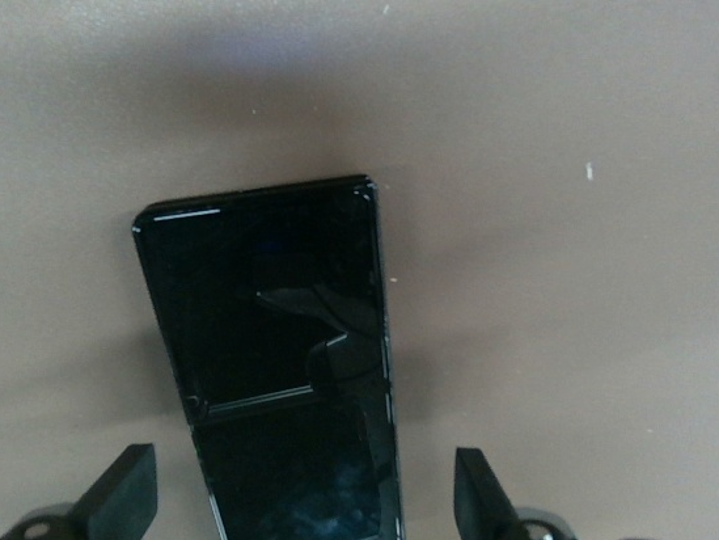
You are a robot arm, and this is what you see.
1. Estimate the distance from the camera to the phone at (265,353).
Roughly 164 millimeters.
2. distance pixel (439,462) and the phone at (265,353)
Roughly 95 millimeters.
3. which one closer to camera, pixel (434,539) or pixel (445,22)?
Pixel (445,22).
4. Is pixel (617,17) set back farther from the camera than pixel (121,421)?
No.
5. depth of pixel (432,438)
Roughly 204 millimeters.
6. Which is at less depth: pixel (439,462) or pixel (422,261)?
Pixel (422,261).
